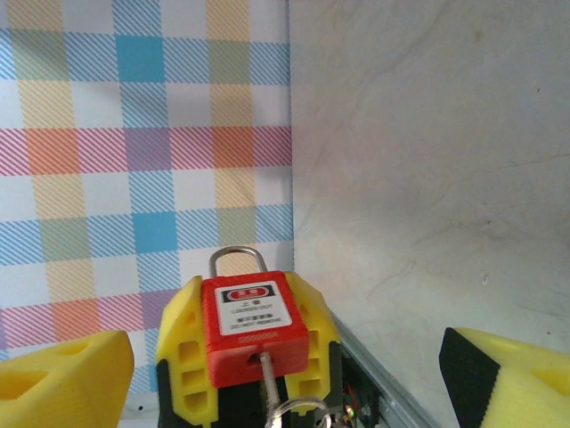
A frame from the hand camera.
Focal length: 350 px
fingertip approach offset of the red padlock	0.038 meters.
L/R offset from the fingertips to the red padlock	Left: 0.013 meters.
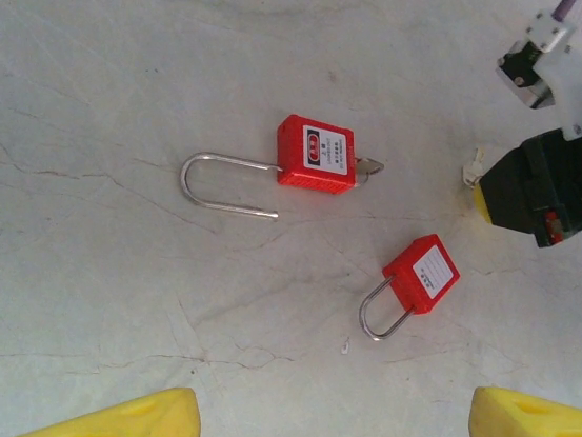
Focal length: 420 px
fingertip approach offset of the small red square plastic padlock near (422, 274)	0.175 meters.
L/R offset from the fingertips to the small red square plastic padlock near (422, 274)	Right: 0.061 meters.
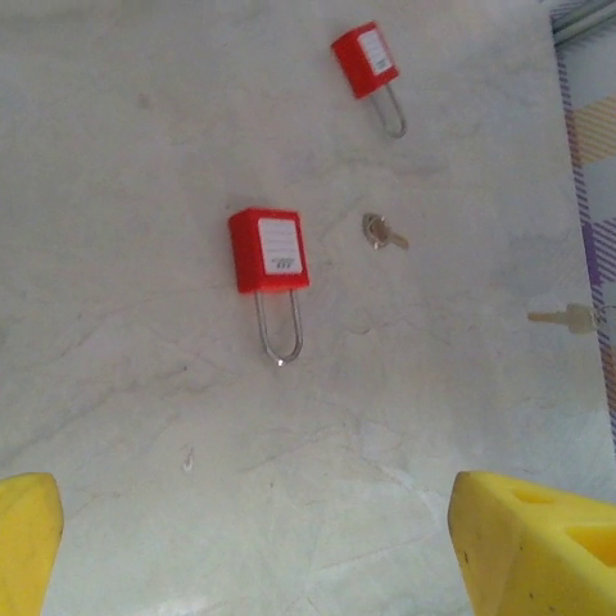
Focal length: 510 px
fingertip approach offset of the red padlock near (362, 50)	0.340 meters.
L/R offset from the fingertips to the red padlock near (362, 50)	Right: 0.081 meters.
